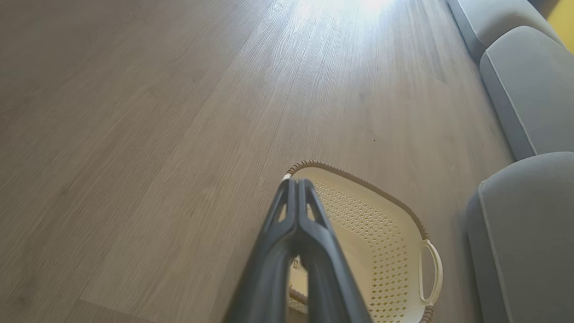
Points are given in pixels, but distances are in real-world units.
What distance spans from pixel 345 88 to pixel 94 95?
69.6 centimetres

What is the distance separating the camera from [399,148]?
0.833m

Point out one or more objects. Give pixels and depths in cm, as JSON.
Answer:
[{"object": "basket", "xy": [394, 228], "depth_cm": 53.0}]

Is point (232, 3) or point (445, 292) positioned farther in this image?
point (232, 3)

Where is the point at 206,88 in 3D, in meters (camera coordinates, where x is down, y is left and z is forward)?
(-0.185, 0.205, 0.682)

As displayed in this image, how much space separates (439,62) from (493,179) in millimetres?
927

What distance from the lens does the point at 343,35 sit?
3.625ft

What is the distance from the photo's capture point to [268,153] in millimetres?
647

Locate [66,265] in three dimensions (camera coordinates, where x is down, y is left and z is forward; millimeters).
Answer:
(156, 329, 409)

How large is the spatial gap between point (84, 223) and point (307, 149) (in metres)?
0.475

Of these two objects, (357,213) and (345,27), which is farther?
(345,27)

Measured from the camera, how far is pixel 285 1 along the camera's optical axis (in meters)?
1.077

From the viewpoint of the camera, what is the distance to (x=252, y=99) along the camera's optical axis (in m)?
0.718

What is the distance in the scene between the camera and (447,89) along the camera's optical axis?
1.195 m

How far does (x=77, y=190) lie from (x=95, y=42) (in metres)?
0.385

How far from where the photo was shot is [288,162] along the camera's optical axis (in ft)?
2.137

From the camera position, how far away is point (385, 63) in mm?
1101
